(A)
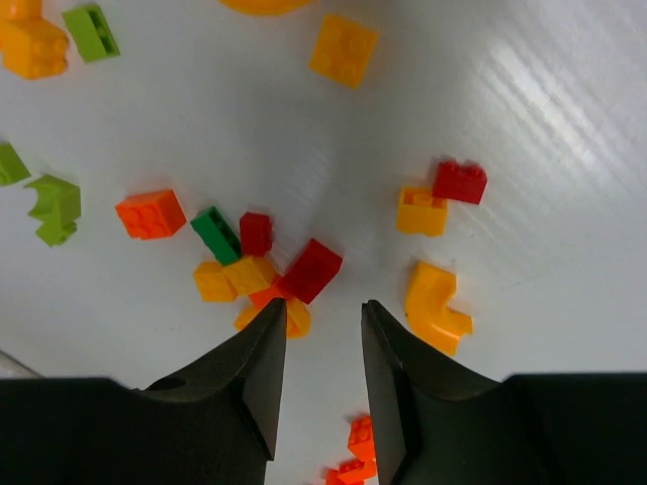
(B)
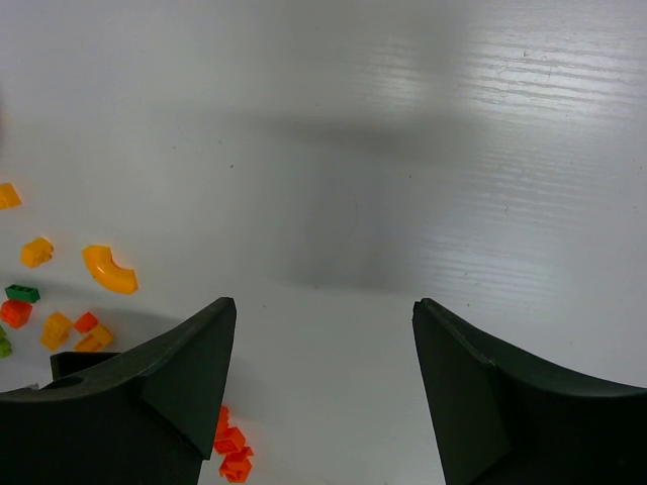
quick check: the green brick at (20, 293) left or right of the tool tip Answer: left
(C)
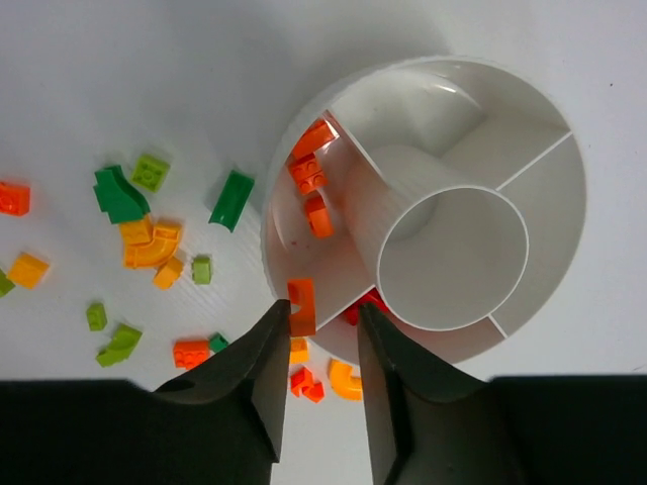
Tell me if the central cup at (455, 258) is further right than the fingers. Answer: yes
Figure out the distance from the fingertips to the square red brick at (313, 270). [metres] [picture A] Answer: 0.02
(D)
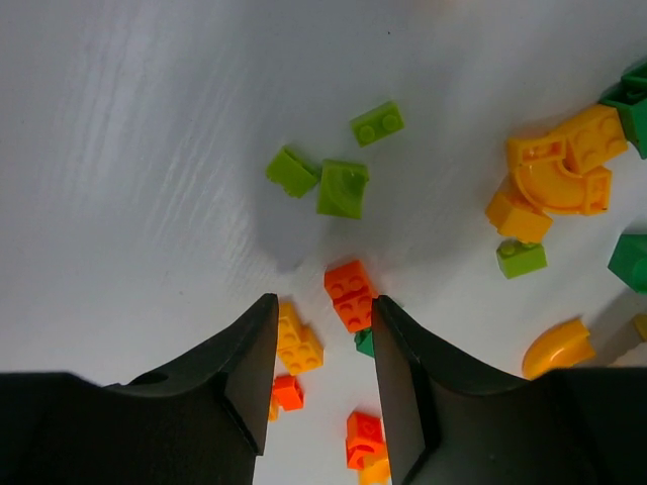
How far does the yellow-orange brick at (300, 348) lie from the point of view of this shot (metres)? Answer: 0.17
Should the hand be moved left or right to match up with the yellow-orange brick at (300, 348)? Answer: left
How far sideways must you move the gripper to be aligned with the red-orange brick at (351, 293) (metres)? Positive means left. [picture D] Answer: -0.01
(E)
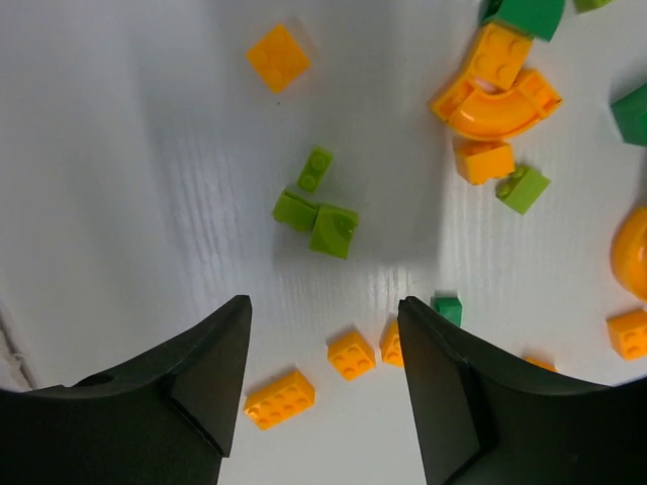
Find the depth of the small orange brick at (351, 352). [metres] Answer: 0.18
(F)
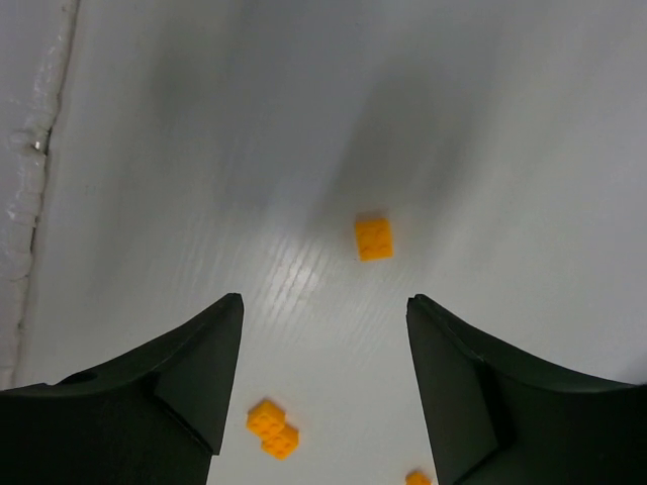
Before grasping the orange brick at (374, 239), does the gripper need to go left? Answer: no
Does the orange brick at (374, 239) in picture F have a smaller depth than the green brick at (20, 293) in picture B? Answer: yes
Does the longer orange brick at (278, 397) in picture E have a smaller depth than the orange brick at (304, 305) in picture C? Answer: no
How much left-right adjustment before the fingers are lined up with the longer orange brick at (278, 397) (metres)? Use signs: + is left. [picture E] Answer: 0.02
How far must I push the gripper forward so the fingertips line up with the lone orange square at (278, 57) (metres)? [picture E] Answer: 0.05
